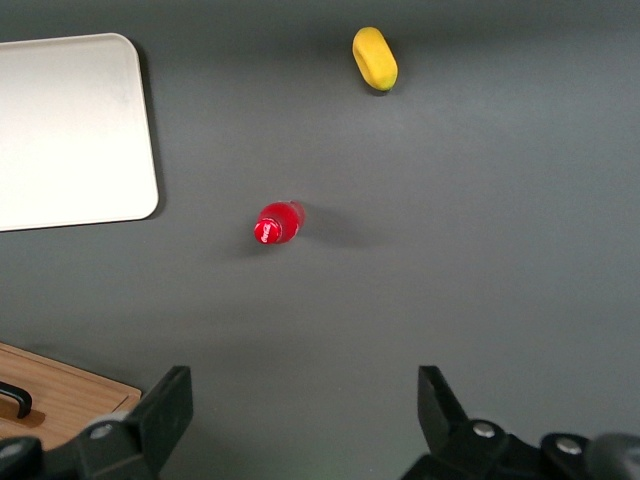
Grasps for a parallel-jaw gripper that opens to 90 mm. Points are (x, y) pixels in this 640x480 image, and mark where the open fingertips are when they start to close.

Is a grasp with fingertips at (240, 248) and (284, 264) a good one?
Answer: No

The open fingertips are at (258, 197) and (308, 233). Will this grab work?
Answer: No

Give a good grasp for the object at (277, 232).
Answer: [[269, 256], [280, 200]]

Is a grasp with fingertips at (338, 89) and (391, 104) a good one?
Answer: No

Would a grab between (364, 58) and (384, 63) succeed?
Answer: No

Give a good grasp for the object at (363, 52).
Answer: [[353, 72], [394, 50]]

